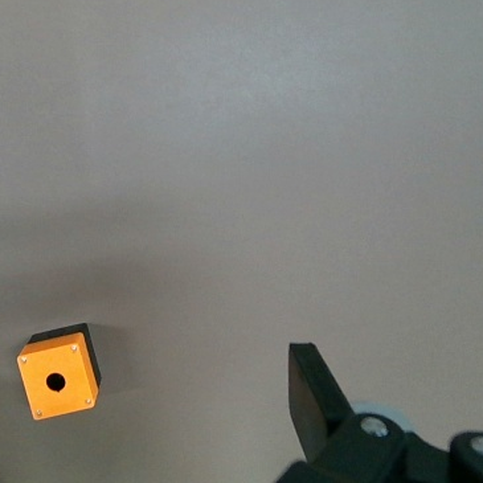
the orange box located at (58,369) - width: 8 cm
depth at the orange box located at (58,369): 57 cm
